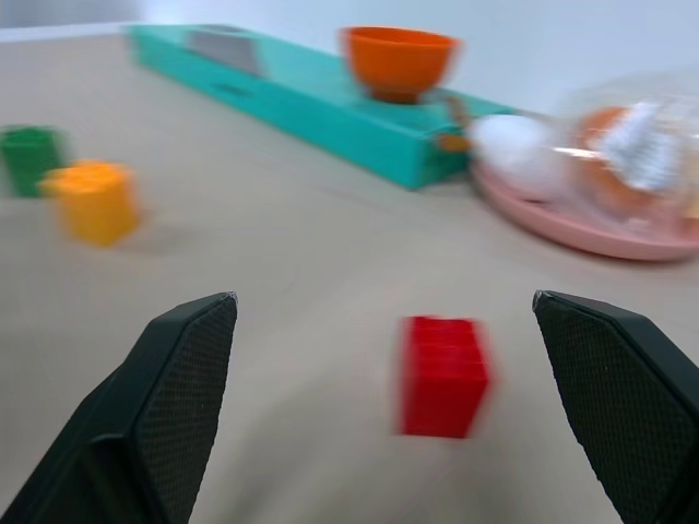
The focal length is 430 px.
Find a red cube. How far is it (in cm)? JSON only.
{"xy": [442, 374], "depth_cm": 13.6}
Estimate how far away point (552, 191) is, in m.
0.289
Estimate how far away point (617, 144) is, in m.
0.284
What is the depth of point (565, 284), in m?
0.247
